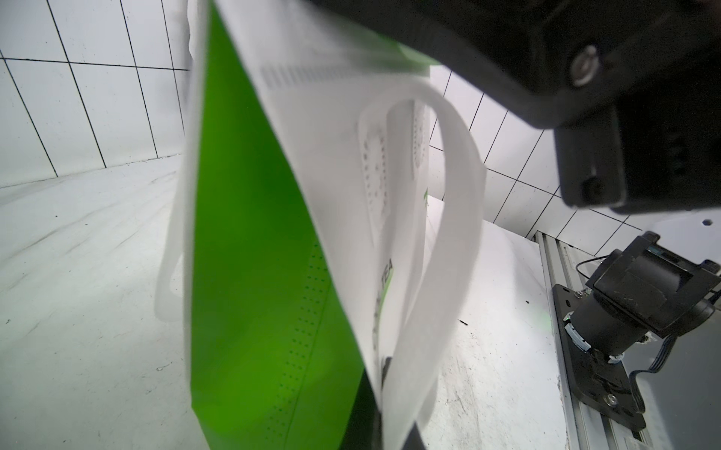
Tell me the distance from the camera to the point at x=151, y=152. In cm, please. Answer in JSON. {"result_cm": 49}
I want to know how far the point at x=637, y=306 is from the camera. In cm, please. Answer in JSON. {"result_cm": 27}
What's the z-distance of the point at x=648, y=288 from the camera? In cm, please. Answer in JSON. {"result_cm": 26}
Which of the point at x=378, y=352 and the point at x=668, y=292 is at the front, depth-wise? Answer in JSON. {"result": "point at x=378, y=352"}
What's the camera-distance offset of the point at x=84, y=214 beyond the point at x=411, y=411? In cm, please. Answer in JSON. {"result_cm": 25}
